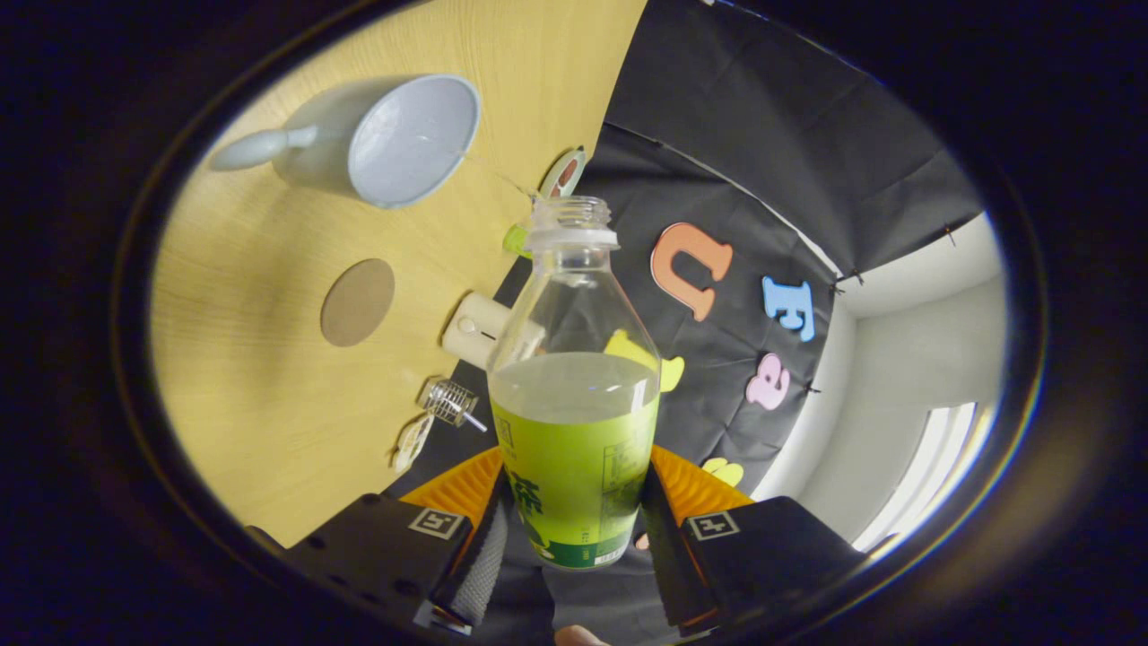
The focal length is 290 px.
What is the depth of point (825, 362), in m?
1.107
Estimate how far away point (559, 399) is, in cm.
8.4
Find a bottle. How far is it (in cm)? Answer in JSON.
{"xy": [571, 391], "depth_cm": 8.5}
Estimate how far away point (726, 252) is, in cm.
92.7
